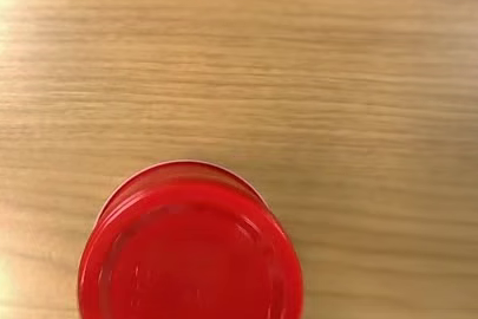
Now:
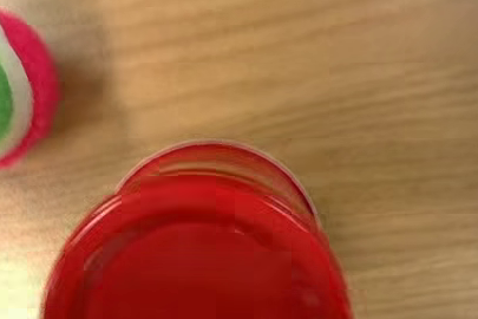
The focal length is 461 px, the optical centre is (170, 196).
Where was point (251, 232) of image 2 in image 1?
moved
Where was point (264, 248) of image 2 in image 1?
moved
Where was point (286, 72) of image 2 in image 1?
[417, 298]
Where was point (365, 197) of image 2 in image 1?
out of view
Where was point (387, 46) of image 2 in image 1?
out of view
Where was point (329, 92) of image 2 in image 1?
out of view
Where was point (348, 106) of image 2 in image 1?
out of view
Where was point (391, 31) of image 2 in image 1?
out of view
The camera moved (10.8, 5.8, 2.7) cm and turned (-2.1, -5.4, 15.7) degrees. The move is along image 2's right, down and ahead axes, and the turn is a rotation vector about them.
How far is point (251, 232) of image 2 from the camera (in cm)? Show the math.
Match in image 1: it moved, so can't triangulate
Depth by eye ≈ 8.6 cm
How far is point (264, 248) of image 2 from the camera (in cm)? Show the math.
Match in image 1: it moved, so can't triangulate
Depth by eye ≈ 8.7 cm
